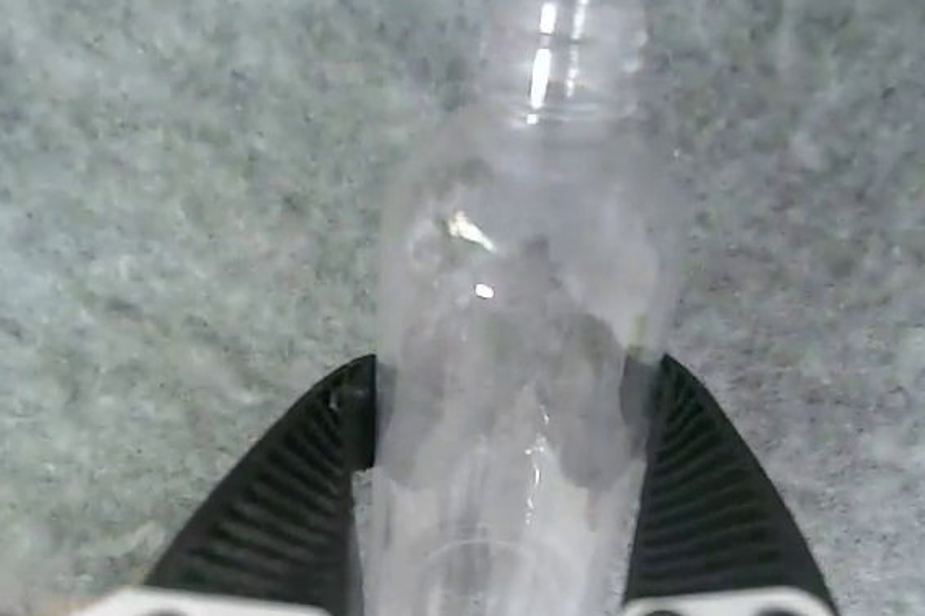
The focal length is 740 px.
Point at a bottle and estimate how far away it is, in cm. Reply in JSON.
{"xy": [531, 249], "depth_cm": 12.3}
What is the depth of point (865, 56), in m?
0.120
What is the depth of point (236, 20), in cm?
12.3
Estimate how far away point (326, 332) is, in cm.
14.7
